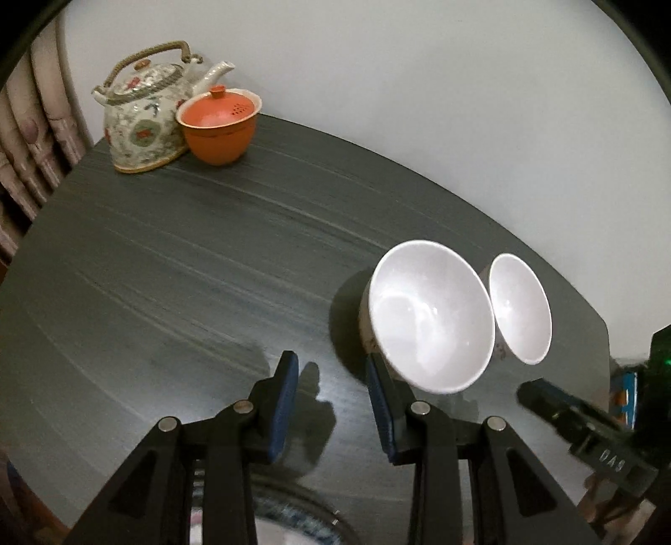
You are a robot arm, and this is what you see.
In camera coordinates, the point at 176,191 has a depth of 184 mm.
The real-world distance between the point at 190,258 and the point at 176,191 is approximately 72 mm.
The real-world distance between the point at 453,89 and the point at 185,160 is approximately 305 mm.
